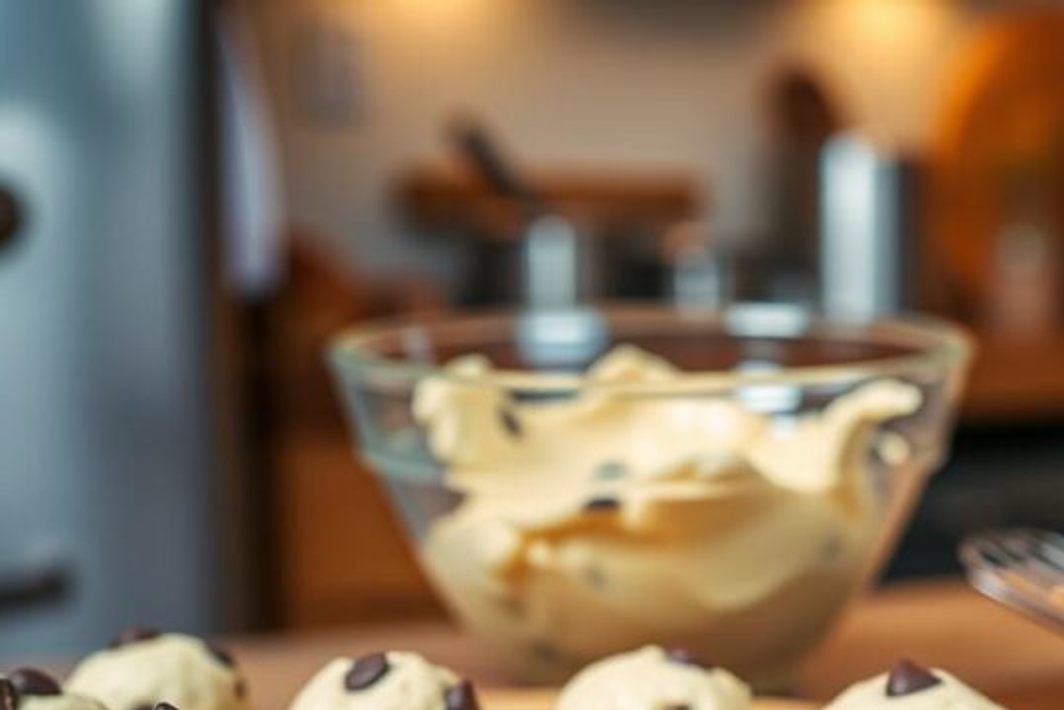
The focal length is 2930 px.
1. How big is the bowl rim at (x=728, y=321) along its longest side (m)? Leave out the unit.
0.194
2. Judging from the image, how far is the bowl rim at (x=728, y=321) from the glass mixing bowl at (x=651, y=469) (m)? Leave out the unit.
0.156
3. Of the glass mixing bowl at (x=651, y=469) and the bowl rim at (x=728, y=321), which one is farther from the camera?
bowl rim
